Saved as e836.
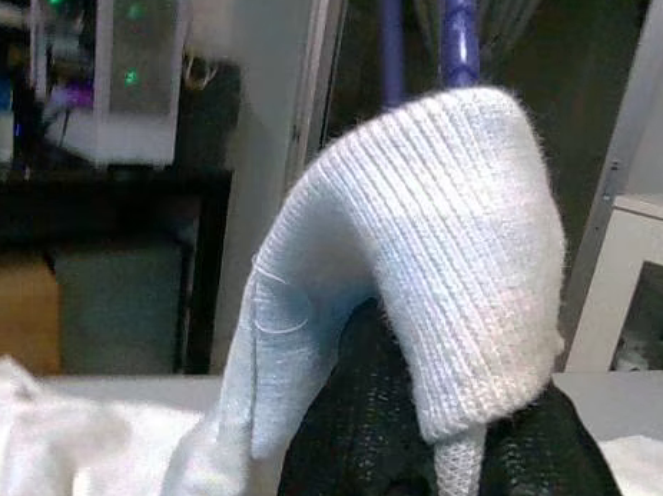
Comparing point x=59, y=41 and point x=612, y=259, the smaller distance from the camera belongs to point x=612, y=259.
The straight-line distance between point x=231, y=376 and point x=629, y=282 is 33.5 inches.
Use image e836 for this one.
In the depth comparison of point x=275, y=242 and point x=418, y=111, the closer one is point x=418, y=111.
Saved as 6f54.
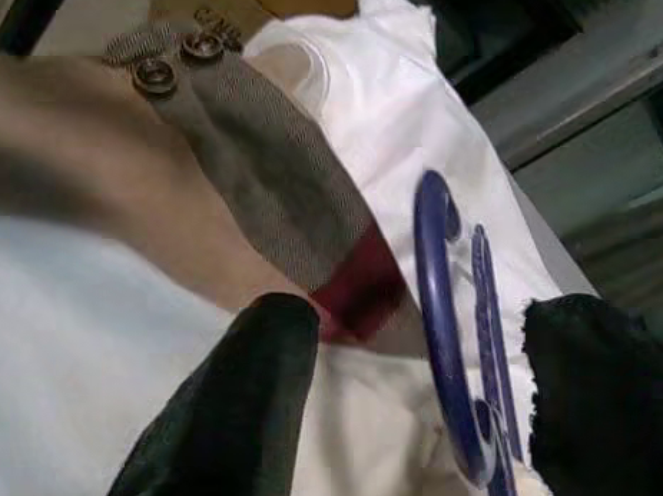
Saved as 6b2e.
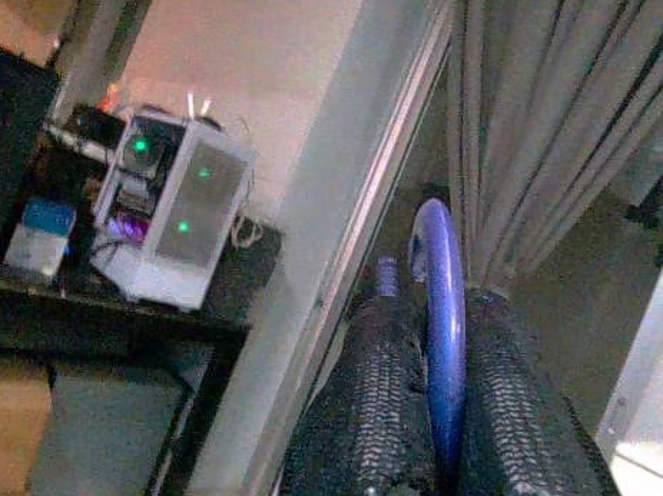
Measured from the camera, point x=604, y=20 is 49.4 inches away.
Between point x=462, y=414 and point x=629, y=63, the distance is 53.5 inches.
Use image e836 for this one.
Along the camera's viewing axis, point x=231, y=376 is 3.9 inches out.
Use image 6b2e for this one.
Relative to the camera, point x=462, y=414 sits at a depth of 2.7 inches.
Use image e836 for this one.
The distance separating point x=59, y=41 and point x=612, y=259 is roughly 45.8 inches.
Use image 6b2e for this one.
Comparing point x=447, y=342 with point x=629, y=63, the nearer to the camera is point x=447, y=342.
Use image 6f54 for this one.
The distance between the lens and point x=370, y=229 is 5.9 inches.
